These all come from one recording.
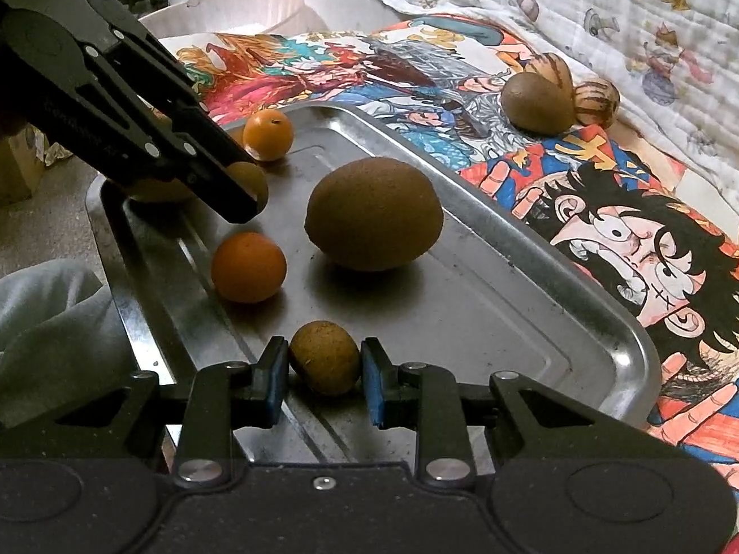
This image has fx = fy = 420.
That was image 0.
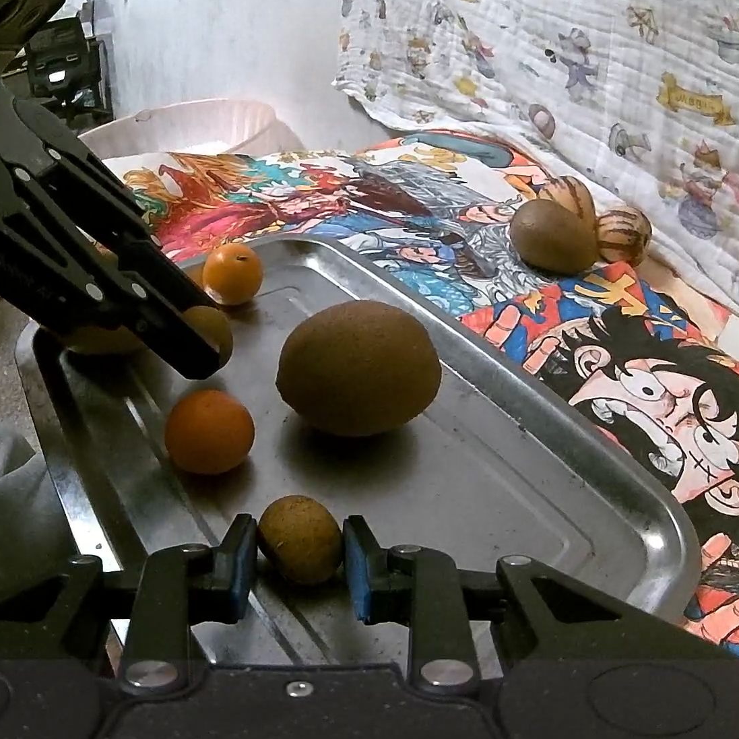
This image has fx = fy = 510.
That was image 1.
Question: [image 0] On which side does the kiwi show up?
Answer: right

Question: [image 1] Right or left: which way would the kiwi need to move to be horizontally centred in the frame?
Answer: left

